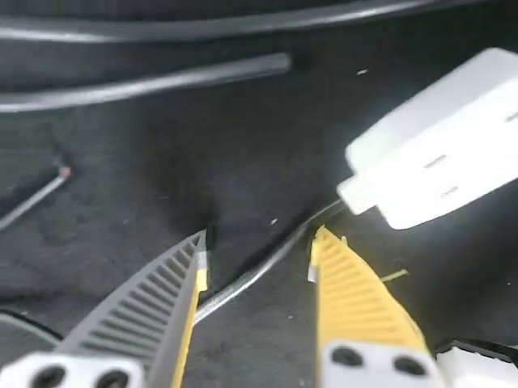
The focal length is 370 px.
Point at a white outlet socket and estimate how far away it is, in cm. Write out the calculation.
Position in the image: (441, 166)
Edges: (410, 99), (477, 198)
Span in the image = √((477 - 410)² + (198 - 99)²) = 120 px
Actual span ≈ 3.5 cm
Distance = focal length · actual span / span in the image = 370 · 3.5 / 120 = 10.8 cm
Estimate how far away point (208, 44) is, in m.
0.102
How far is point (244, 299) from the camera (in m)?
0.153
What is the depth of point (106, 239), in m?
0.133
